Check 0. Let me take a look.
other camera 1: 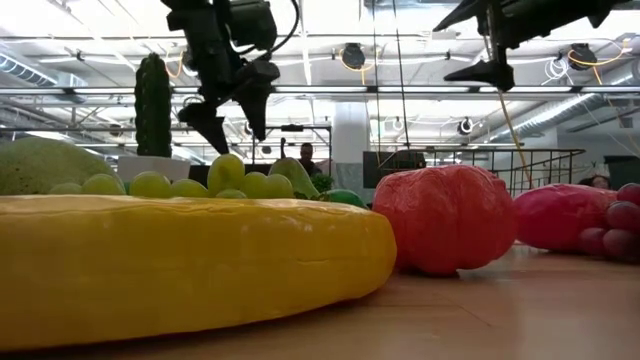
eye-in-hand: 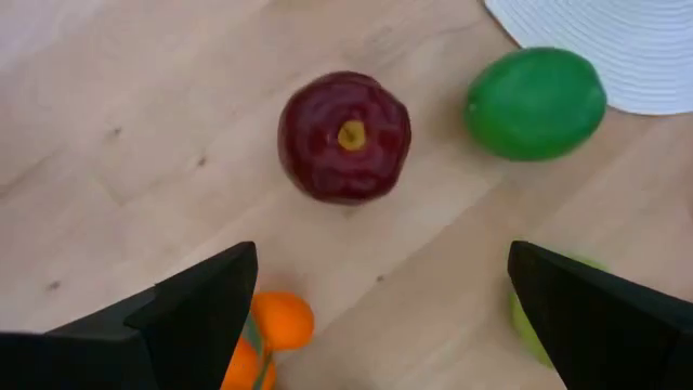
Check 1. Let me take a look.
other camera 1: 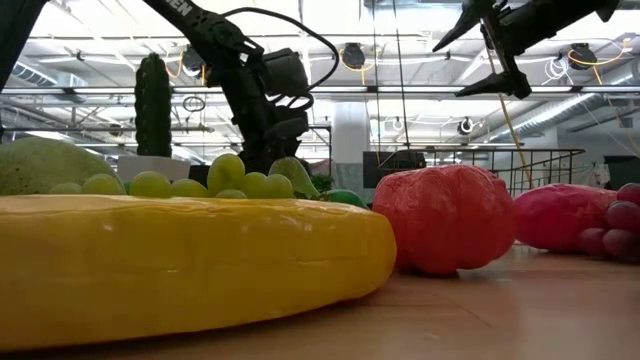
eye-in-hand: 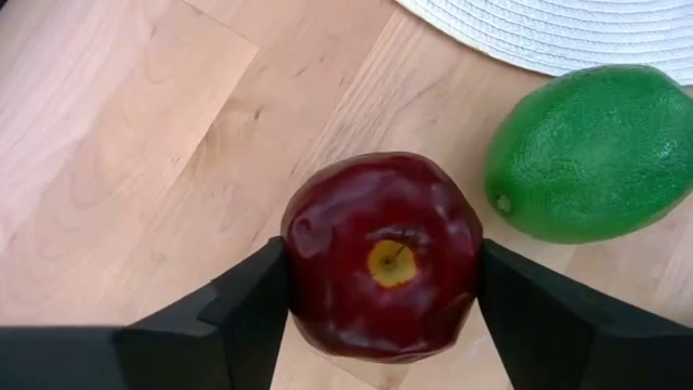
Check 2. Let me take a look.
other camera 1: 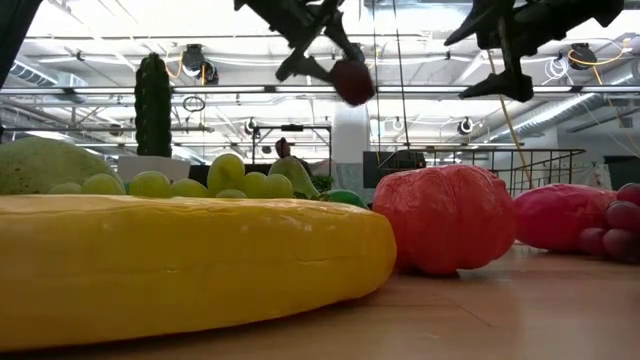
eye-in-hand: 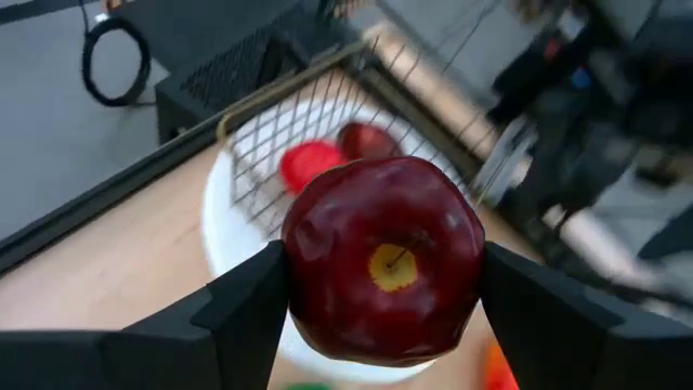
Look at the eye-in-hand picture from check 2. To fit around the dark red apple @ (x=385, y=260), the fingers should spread 52 mm.
